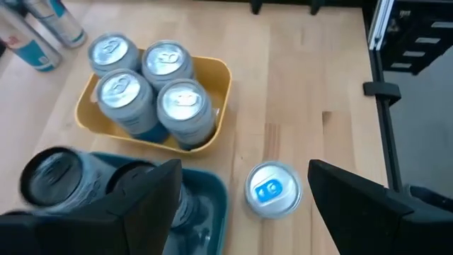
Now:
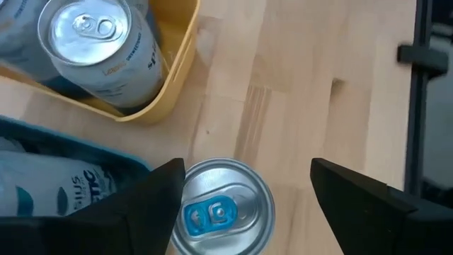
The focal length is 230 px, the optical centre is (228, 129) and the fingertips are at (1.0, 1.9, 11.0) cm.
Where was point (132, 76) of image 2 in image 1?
[203, 124]
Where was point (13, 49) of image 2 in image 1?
[136, 116]
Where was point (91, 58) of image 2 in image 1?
[185, 116]
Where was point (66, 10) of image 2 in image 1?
[170, 93]
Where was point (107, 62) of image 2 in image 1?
[194, 118]
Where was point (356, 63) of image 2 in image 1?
[336, 99]
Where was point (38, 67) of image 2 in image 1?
[142, 126]
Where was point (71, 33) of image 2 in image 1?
[173, 104]
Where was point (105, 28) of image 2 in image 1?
[190, 100]
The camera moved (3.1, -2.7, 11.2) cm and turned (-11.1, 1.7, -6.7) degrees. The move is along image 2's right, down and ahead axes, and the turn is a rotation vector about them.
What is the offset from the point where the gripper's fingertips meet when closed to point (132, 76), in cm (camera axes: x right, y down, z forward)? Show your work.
Match in image 1: (203, 124)
Lens distortion: small
With the camera's turn undone = (203, 124) rotated by (11.1, -1.7, 6.7) degrees = (199, 75)
Shift in x = 199 - 132 = 67 px
Pixels from centre = 199 - 228 = -29 px
Depth = (focal length · move right - pixels from centre · move ahead) / shift = (230 · 3.1 - (-29) · 11.2) / 67 = (713 - (-324.8)) / 67 = 1037.8 / 67 = 15.5 cm
Right of the camera = (x - centre x) · depth / focal length = (132 - 228) · 15.5 / 230 = -6.5 cm
Down from the camera = (y - centre y) · depth / focal length = (76 - 129) · 15.5 / 230 = -3.6 cm
From the fingertips = (right, down, depth) - fingertips = (-6.5, -3.6, 15.5) - (1.0, 1.9, 11.0) = (-7.5, -5.5, 4.5) cm
If I closed now, would that point be between the fingertips? no
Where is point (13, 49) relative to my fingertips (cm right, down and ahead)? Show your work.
Match in image 1: (136, 116)
Lens distortion: small
With the camera's turn undone = (136, 116) rotated by (11.1, -1.7, 6.7) degrees = (129, 58)
Shift in x = 129 - 13 = 116 px
Pixels from centre = 129 - 228 = -99 px
Depth = (focal length · move right - pixels from centre · move ahead) / shift = (230 · 3.1 - (-99) · 11.2) / 116 = (713 - (-1108.8)) / 116 = 1821.8 / 116 = 15.7 cm
Right of the camera ≈ -14.8 cm
Down from the camera ≈ -5.6 cm
From the fingertips = (right, down, depth) - fingertips = (-14.8, -5.6, 15.7) - (1.0, 1.9, 11.0) = (-15.8, -7.5, 4.7) cm
If I closed now, would that point be between the fingertips? no
